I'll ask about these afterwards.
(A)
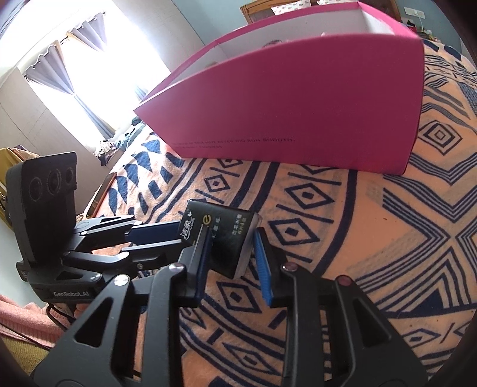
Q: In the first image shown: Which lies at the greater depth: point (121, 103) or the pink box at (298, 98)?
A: Point (121, 103)
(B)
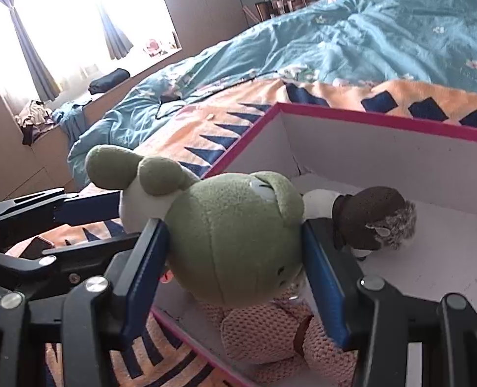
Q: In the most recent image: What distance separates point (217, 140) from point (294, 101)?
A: Roughly 16.1 centimetres
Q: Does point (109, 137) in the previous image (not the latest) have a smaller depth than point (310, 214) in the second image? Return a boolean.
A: False
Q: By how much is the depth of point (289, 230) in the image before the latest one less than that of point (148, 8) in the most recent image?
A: 197.5 centimetres
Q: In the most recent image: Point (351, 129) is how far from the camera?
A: Roughly 27.9 centimetres
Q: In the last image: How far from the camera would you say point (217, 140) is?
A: Roughly 50.6 centimetres
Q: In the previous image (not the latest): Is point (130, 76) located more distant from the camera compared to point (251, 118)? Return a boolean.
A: True
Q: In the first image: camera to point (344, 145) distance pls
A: Roughly 11.1 centimetres
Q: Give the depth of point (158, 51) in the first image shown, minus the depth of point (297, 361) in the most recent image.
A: 160.0 centimetres
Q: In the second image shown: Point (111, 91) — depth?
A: Roughly 200.4 centimetres
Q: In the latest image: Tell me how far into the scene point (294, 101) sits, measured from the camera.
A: Roughly 52.8 centimetres
